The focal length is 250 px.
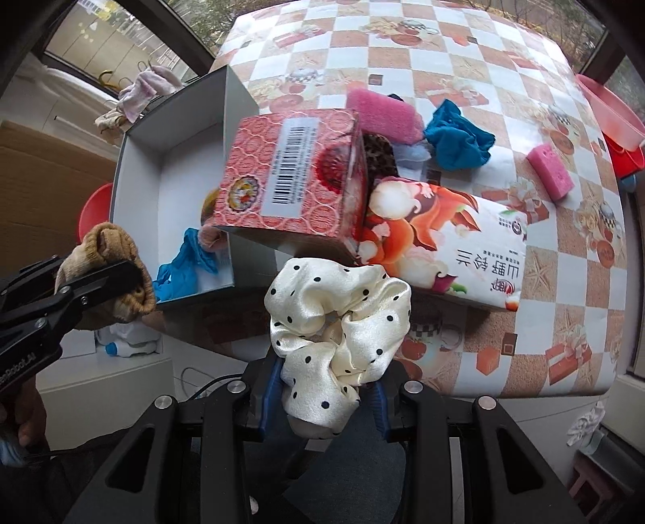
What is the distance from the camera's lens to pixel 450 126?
0.676ft

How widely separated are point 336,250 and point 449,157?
0.17m

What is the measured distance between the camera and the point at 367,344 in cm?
8.4

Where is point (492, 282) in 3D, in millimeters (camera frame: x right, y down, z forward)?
(138, 6, 172)

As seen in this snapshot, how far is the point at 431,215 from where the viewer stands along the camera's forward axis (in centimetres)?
18.6

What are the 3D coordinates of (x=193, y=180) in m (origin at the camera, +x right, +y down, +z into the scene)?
(-0.198, -0.144, 0.318)

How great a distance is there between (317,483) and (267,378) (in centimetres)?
25.0

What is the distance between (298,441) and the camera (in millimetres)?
355

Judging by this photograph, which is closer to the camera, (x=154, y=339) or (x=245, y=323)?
(x=245, y=323)

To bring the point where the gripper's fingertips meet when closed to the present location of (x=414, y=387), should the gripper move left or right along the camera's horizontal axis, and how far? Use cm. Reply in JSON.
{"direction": "right", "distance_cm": 3.0}

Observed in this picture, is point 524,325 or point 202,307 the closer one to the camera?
point 524,325

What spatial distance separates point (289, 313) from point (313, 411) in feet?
0.12

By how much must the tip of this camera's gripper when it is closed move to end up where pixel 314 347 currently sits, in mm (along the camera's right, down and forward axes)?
(-5, -11, -43)

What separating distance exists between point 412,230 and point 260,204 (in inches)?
4.81

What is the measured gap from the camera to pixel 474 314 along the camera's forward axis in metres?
0.23

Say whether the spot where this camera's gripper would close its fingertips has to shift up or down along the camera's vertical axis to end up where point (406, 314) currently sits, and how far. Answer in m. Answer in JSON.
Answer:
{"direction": "up", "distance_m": 0.021}

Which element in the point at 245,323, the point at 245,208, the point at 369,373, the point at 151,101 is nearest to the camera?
the point at 369,373

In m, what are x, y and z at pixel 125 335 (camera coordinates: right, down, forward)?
(-0.875, 0.263, 0.811)

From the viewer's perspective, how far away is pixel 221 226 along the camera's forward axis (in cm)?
13.5

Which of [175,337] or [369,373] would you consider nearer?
[369,373]

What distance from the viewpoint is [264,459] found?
0.29 m

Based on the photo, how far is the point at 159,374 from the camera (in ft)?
2.96

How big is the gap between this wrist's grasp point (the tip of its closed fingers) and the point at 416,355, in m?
0.15

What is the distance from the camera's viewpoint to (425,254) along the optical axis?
18.5 centimetres

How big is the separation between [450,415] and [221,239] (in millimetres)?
264

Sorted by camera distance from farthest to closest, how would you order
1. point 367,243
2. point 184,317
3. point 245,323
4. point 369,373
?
1. point 184,317
2. point 245,323
3. point 367,243
4. point 369,373
